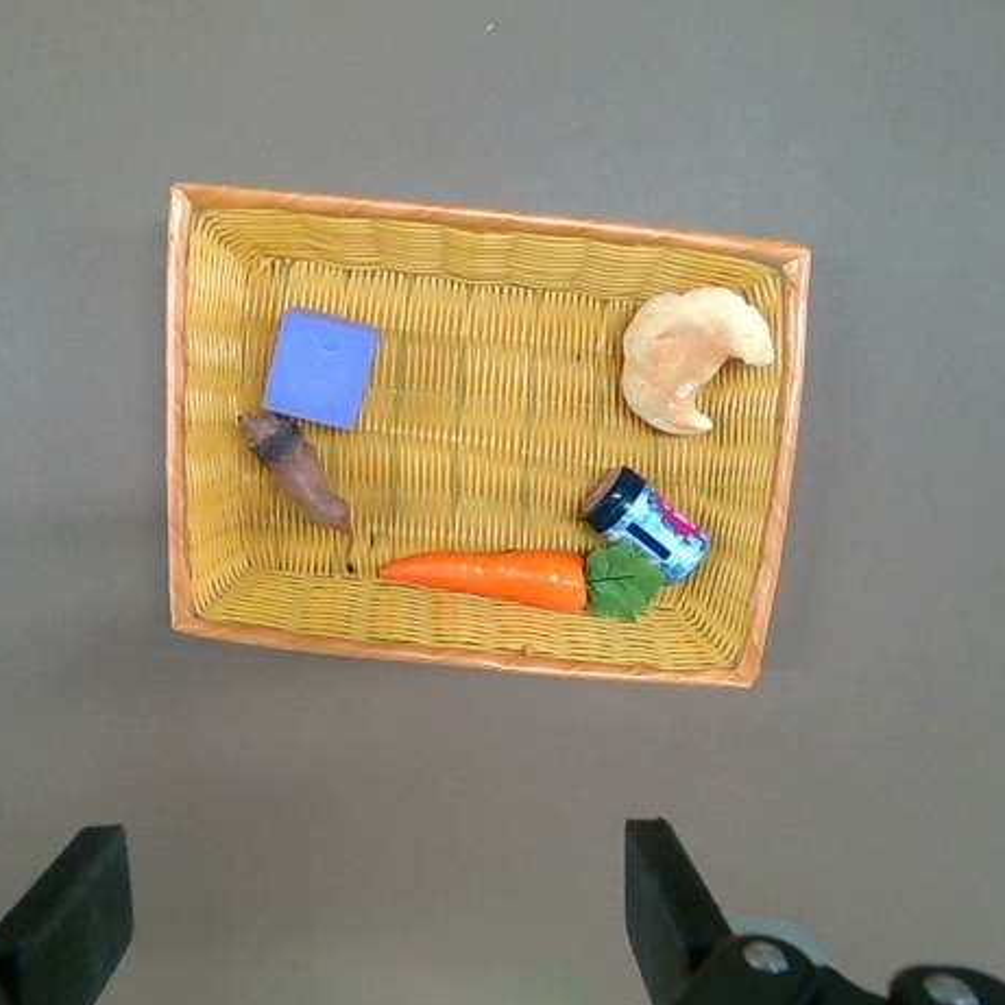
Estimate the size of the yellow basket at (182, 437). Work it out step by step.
Real size ≈ 39.5 cm
Opposite edges: (166, 410), (793, 469)
Size in the image = sqrt((793 - 166)^2 + (469 - 410)^2) = 630 px
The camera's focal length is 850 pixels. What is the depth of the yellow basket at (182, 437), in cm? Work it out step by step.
Distance from the camera = focal length * real size / size in the image = 850 * 39.5 / 630 = 53.3 cm
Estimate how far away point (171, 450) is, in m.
0.528
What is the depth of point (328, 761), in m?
0.637
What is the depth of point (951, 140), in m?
0.555
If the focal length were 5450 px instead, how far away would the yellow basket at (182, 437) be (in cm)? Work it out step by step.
Distance from the camera = focal length * real size / size in the image = 5450 * 39.5 / 630 = 341.7 cm
